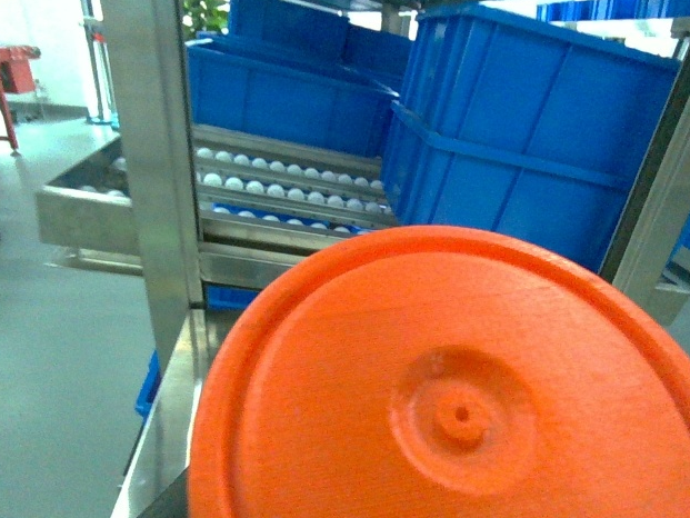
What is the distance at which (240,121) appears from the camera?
102.8 centimetres

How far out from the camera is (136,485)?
34.5 centimetres

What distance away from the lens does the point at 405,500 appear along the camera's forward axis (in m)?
0.064

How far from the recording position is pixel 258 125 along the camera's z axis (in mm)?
1036

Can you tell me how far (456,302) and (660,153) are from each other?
0.624 m

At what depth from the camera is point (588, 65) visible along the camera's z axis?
589mm

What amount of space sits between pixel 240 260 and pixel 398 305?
0.503 m

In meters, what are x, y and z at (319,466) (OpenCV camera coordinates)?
(-0.004, 0.031, 0.067)

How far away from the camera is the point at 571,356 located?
0.076 m

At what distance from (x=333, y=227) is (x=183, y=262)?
310mm

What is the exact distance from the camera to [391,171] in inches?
34.17

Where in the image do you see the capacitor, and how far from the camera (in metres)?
(457, 405), 0.072 metres

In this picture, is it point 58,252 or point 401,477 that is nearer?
point 401,477

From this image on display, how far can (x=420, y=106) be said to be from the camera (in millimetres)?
733

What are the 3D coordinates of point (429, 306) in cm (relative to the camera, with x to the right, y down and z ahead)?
(1.5, 0.8, 8.0)

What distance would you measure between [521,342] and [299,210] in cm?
71.1

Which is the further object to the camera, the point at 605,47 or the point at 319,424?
the point at 605,47

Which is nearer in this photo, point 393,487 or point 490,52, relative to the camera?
point 393,487
